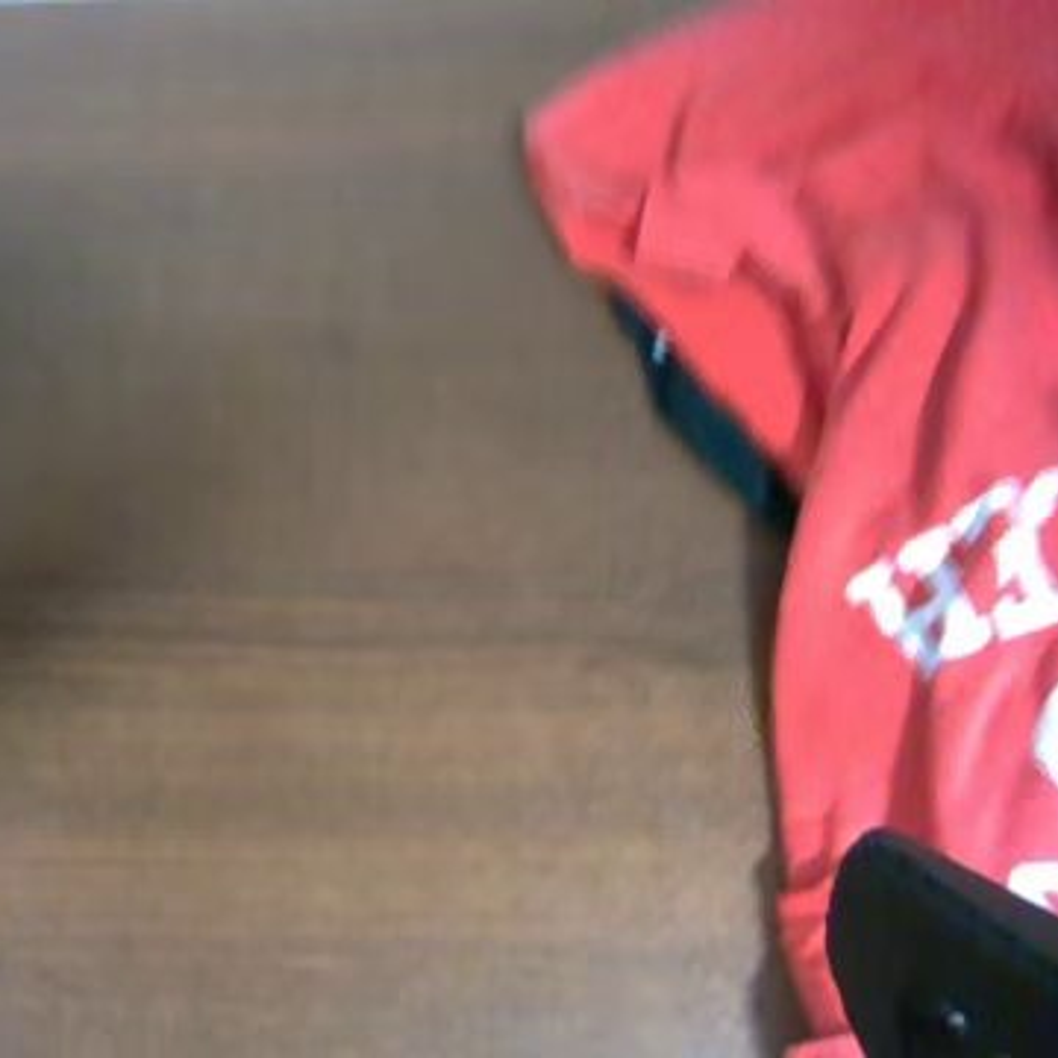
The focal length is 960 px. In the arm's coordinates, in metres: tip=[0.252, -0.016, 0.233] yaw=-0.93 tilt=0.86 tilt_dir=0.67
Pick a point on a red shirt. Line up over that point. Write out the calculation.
Red shirt: at (906, 195)
Where the gripper would land: (417, 938)
Gap right in the image ≈ 0.218 m
Gap up in the image ≈ 0.304 m
Image right, in the arm's axes = (cos(yaw), sin(yaw)) = (cos(-0.93), sin(-0.93)) = (0.598, -0.802)
Image up, in the arm's axes = (-sin(yaw), cos(yaw)) = (0.802, 0.598)
Move = gap right × image right + gap up × image up = 0.218 × (0.598, -0.802) + 0.304 × (0.802, 0.598) = (0.374, 0.007) m
Target = tip + move = (0.252, -0.016) + (0.374, 0.007) = (0.626, -0.009) m
Length of the move = √(0.374² + 0.007²) = 0.374 m
Lined up to begin with (within 0.02 m)? 0.374 ≥ 0.02, so no
